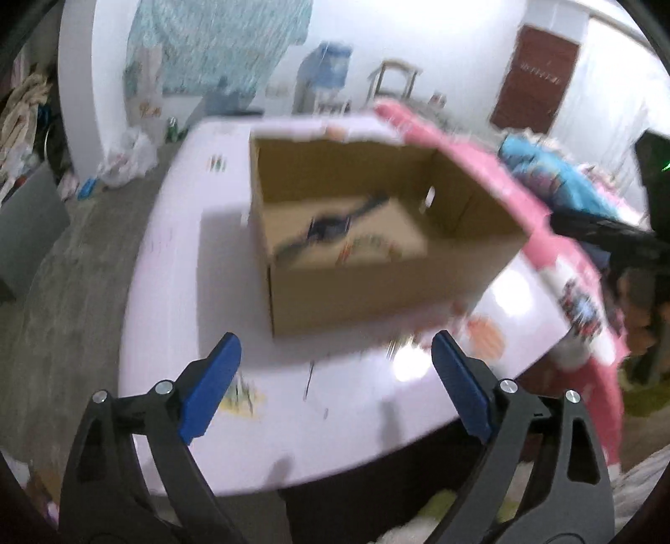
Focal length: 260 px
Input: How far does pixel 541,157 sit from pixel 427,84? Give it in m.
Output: 2.004 meters
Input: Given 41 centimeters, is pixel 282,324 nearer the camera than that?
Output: Yes
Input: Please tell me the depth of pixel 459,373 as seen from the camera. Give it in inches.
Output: 3.2 inches
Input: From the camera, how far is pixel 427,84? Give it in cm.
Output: 193.3 centimeters
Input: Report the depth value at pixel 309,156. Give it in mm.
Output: 325 millimeters
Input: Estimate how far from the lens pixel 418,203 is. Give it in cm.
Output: 43.9 centimeters
